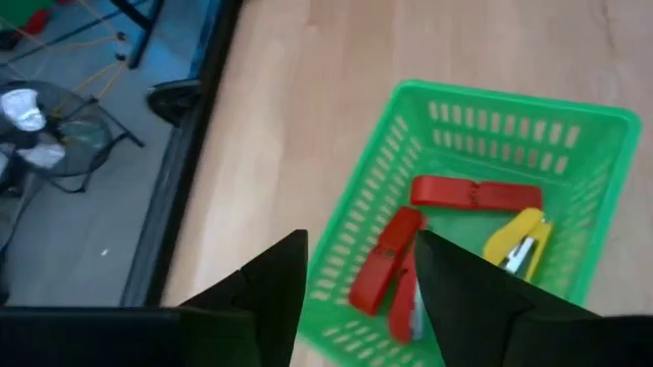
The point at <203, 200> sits 32 cm from the camera.
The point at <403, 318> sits 18 cm from the camera.
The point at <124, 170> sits 151 cm from the camera.
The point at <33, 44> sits 221 cm from the camera.
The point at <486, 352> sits 7 cm from the camera.
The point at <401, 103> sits 20 cm from the camera.
